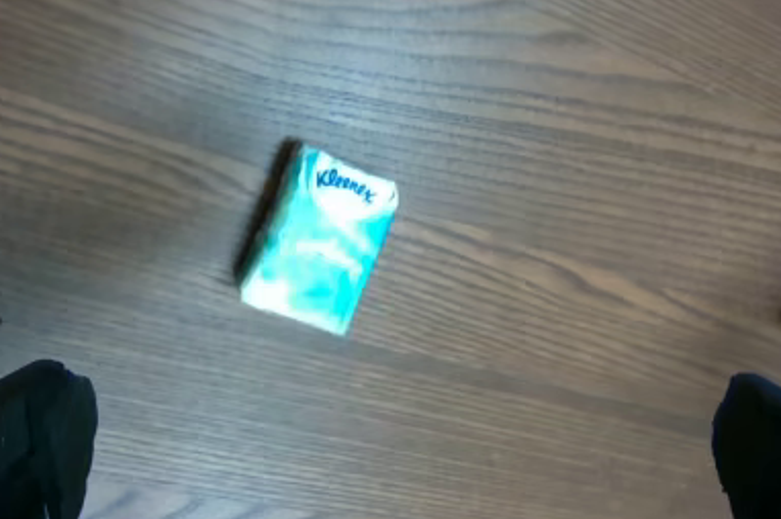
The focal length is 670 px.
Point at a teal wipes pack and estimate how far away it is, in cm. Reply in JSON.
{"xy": [309, 266], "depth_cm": 29.6}
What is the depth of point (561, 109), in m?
0.364
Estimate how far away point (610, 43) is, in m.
0.371
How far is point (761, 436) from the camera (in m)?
0.085
